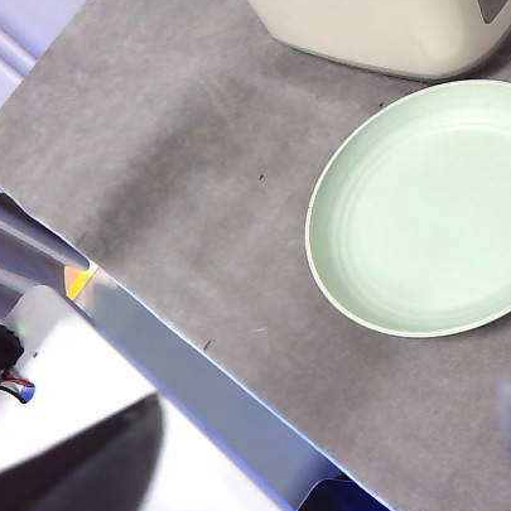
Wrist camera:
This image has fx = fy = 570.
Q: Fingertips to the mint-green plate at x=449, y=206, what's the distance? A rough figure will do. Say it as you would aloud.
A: thirty centimetres
